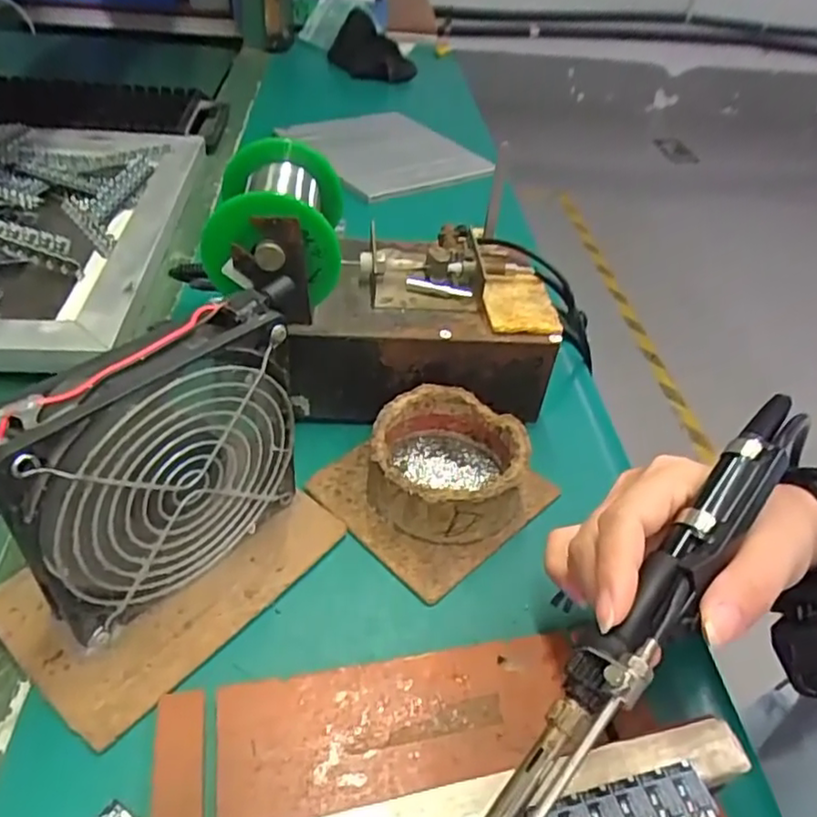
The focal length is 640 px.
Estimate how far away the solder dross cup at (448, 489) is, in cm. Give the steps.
Endpoints: (368, 464), (529, 464)
Actual size ≈ 8.7 cm
Apparent size = 529 − 368 = 161 px
Depth = focal length × actual size ÷ apparent size = 640 × 8.7 ÷ 161 = 34.6 cm
